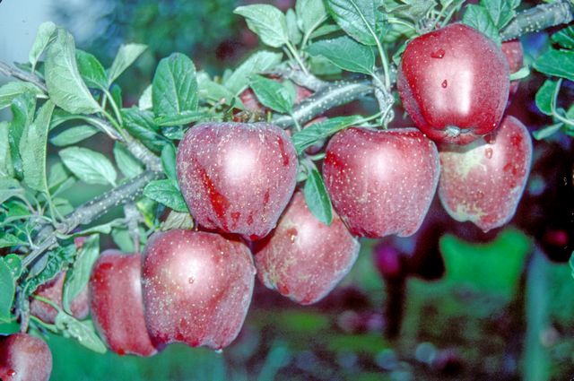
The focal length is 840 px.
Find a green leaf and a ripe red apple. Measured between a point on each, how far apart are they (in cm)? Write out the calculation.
Green leaf: at (36, 149), depth ≈ 57.9 cm
Ripe red apple: at (454, 83), depth ≈ 55.0 cm
Difference in the image plane ≈ 28.6 cm
Depth difference = 57.9 - 55.0 = 2.9 cm
Distance = √(difference in the image plane² + depth difference²) = √(28.6² + 2.9²) = 28.7 cm
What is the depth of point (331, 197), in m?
0.610
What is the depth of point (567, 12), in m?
0.649
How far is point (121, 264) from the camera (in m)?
0.672
